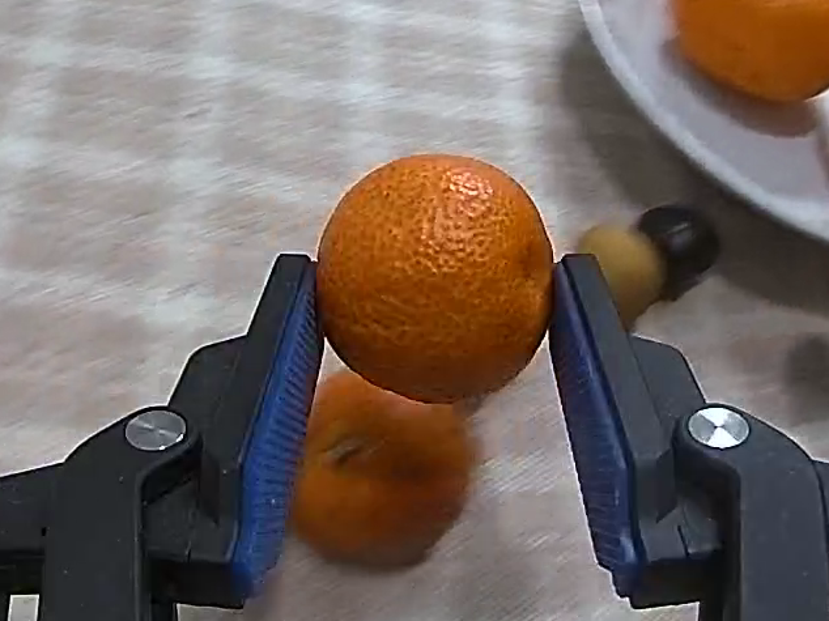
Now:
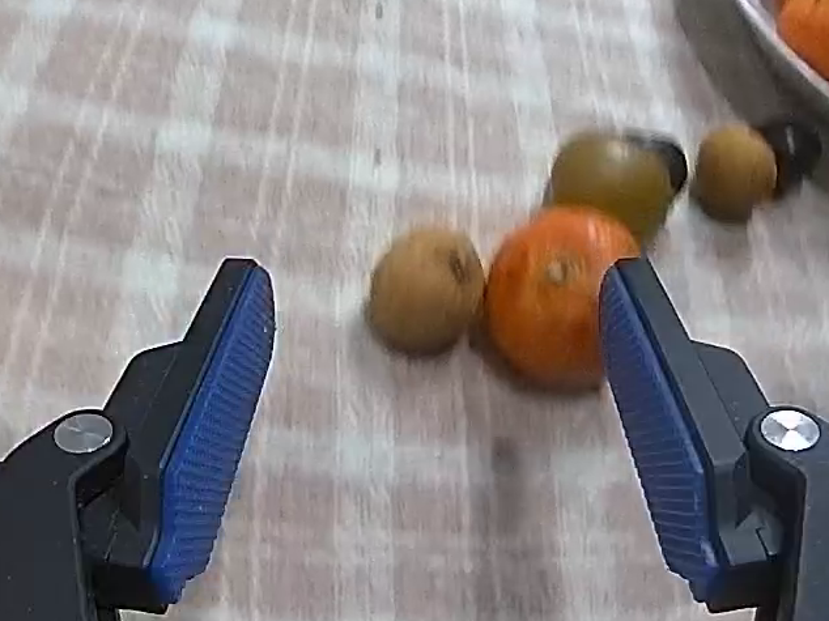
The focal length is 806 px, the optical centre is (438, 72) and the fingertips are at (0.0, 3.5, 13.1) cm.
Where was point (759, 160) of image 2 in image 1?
[639, 265]
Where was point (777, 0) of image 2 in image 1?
[680, 54]
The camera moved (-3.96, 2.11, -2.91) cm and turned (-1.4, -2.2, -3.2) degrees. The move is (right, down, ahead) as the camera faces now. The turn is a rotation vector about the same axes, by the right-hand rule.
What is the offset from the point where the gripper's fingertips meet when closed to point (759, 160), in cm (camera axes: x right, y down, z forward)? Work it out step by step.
Match in image 1: (639, 265)
Lens distortion: too large to triangulate
Estimated depth ≈ 22.5 cm
Right of the camera ≈ 9.5 cm
Down from the camera ≈ 2.6 cm
Offset = (right, down, depth) − fingertips = (9.5, 2.6, 22.5) − (0.0, 3.5, 13.1) = (9.5, -0.9, 9.4) cm
Is that point where the fingertips would close? no
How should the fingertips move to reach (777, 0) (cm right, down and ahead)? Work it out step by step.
Match in image 1: (680, 54)
Lens distortion: too large to triangulate
Estimated depth ≈ 31.1 cm
Right of the camera ≈ 14.0 cm
Down from the camera ≈ -3.0 cm
Offset = (right, down, depth) − fingertips = (14.0, -3.0, 31.1) − (0.0, 3.5, 13.1) = (14.0, -6.5, 18.0) cm
Is that point where the fingertips would close? no
